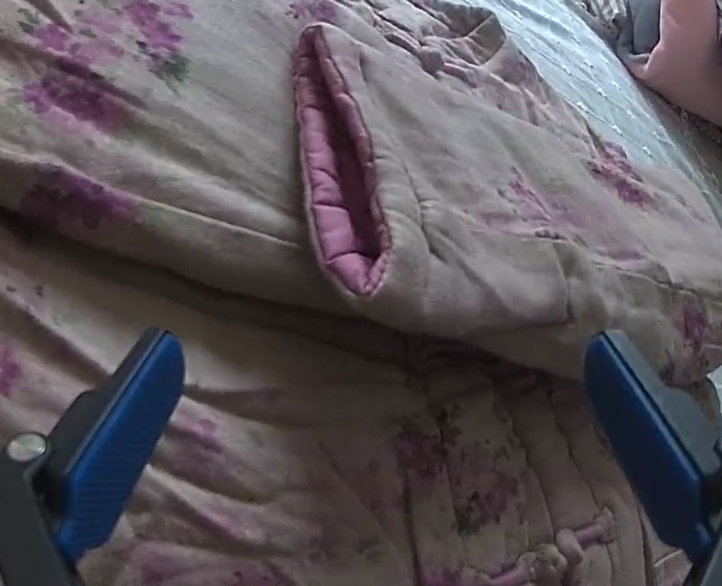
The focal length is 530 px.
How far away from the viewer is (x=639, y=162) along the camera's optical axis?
1.904 feet

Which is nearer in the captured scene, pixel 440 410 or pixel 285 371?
pixel 285 371

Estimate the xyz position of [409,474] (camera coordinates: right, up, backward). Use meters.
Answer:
(0.016, -0.065, -0.181)

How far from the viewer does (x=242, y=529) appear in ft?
0.444

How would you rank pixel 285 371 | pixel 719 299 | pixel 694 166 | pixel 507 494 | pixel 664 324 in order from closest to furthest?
pixel 285 371 < pixel 507 494 < pixel 664 324 < pixel 719 299 < pixel 694 166

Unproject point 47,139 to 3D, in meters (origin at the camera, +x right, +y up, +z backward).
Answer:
(-0.092, 0.040, -0.129)

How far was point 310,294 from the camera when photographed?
0.174 metres

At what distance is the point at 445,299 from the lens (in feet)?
0.561

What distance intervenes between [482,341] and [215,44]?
0.503ft

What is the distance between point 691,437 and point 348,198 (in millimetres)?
130

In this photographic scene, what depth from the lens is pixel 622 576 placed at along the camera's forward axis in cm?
20.9

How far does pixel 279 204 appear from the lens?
173mm

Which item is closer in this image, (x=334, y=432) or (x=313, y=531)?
(x=313, y=531)

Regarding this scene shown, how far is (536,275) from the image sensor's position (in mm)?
200

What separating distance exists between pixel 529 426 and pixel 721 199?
79.1 cm

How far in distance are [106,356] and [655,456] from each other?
13.0 centimetres

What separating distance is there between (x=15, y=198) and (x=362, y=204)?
4.37 inches

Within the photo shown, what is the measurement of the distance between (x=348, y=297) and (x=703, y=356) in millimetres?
243

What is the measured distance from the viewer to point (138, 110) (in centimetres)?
15.3

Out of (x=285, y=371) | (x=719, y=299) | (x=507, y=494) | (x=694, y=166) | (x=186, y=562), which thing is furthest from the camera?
(x=694, y=166)

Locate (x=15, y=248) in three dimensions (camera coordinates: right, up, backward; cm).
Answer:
(-9.7, 0.8, -12.6)

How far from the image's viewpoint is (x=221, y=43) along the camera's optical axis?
186 mm

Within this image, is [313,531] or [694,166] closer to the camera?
[313,531]
